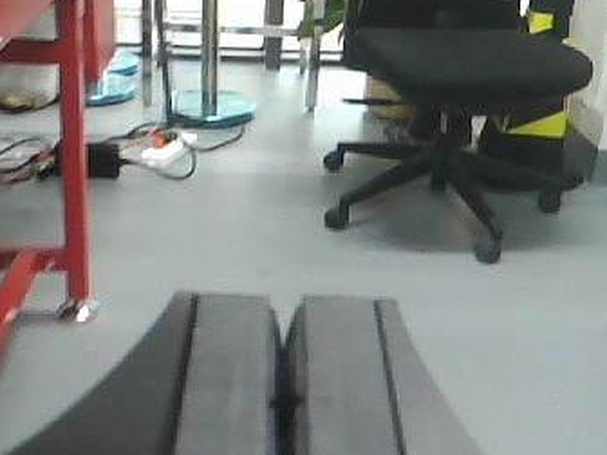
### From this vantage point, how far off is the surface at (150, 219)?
221 centimetres

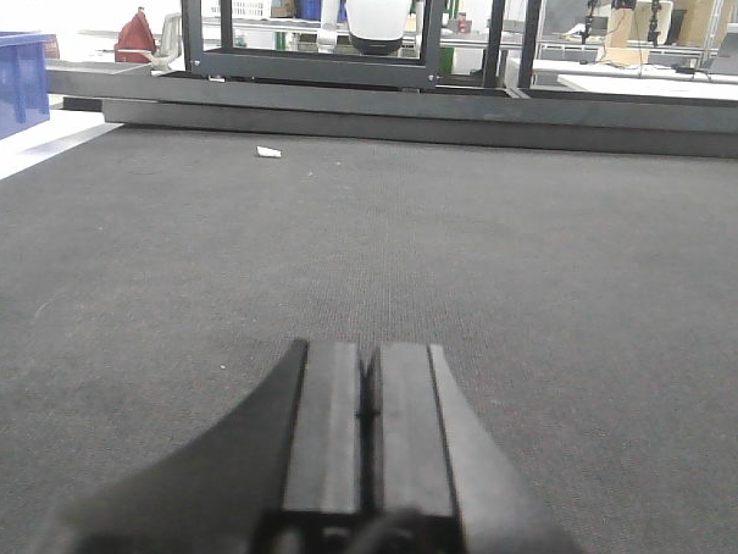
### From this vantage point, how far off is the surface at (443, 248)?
57 centimetres

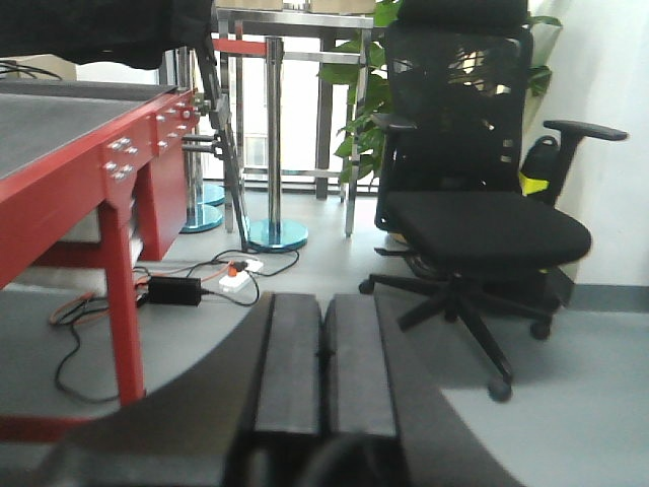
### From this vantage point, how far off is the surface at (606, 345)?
162 centimetres

